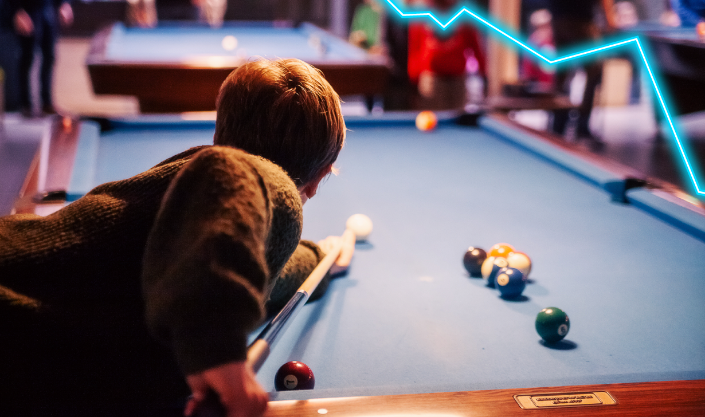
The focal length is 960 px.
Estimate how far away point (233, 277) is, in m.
1.491
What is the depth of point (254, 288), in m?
1.510
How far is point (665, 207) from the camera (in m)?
2.424
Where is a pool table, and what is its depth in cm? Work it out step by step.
Location: (211, 60)
Opposite edges: (86, 64), (382, 58)
Size in the image = √((382 - 86)² + (64 - 58)²) = 296 px
Real size ≈ 120.8 cm
Depth = focal length · real size / size in the image = 960 · 120.8 / 296 = 391.8 cm
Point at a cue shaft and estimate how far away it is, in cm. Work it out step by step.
Location: (291, 308)
Opposite edges: (250, 364), (350, 230)
Size in the image = √((350 - 250)² + (364 - 230)²) = 167 px
Real size ≈ 31.7 cm
Depth = focal length · real size / size in the image = 960 · 31.7 / 167 = 182.2 cm
